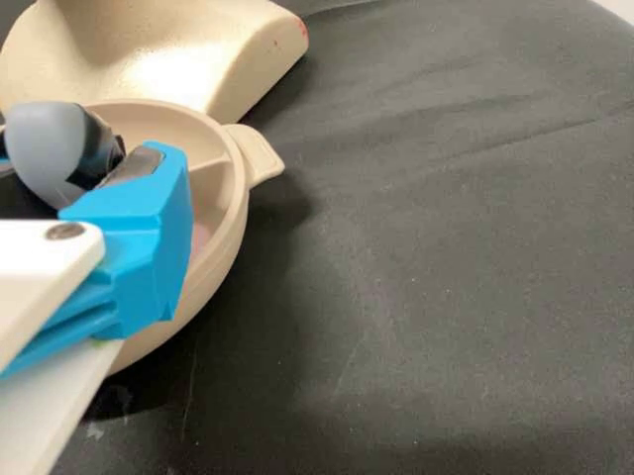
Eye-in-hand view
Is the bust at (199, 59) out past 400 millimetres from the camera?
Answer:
Nope
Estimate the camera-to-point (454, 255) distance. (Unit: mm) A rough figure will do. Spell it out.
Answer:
Two hundred nine millimetres
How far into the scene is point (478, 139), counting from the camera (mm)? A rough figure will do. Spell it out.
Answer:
Two hundred sixty-eight millimetres
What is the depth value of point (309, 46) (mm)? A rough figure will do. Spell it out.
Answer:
Three hundred seventy-nine millimetres
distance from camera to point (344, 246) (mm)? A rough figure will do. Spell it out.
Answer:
Two hundred twenty-one millimetres
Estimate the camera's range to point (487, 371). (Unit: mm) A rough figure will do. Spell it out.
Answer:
One hundred seventy millimetres
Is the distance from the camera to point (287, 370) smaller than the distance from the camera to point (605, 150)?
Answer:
Yep
